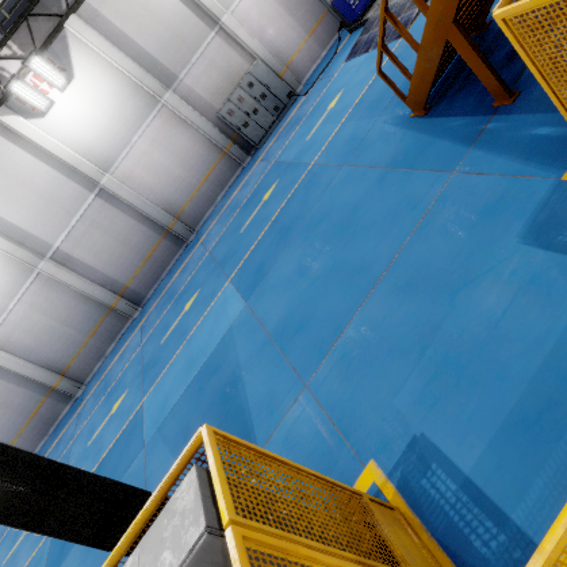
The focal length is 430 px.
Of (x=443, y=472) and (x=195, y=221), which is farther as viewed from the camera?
(x=195, y=221)

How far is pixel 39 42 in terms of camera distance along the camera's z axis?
51.7 ft

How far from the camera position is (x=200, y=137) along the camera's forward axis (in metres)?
18.1

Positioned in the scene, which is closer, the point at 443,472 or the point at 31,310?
the point at 443,472

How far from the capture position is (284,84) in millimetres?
17859

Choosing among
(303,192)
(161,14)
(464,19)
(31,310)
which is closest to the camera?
(464,19)

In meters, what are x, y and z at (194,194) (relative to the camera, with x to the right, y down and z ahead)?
(-3.72, -3.85, 18.69)

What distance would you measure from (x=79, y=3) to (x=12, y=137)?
5363 mm

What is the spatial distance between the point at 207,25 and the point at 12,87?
7.33 meters

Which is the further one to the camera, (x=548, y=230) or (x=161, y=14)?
(x=161, y=14)

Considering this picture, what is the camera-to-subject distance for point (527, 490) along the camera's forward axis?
344cm

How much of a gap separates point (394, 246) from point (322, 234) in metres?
2.53

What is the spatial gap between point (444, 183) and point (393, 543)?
495 centimetres

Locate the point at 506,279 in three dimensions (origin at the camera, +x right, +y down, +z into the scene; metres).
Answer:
(2.50, -0.05, 4.62)

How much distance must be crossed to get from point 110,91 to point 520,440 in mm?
17895

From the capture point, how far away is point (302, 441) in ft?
19.8

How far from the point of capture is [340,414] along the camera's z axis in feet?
18.7

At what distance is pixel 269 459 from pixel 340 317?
351 centimetres

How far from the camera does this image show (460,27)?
5.60m

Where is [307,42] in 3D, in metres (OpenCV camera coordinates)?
(1.11, -10.54, 18.27)

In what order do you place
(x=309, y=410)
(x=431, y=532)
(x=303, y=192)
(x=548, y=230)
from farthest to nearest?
1. (x=303, y=192)
2. (x=309, y=410)
3. (x=548, y=230)
4. (x=431, y=532)

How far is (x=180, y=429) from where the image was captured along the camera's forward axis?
9.45 metres

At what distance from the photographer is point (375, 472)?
4.77m
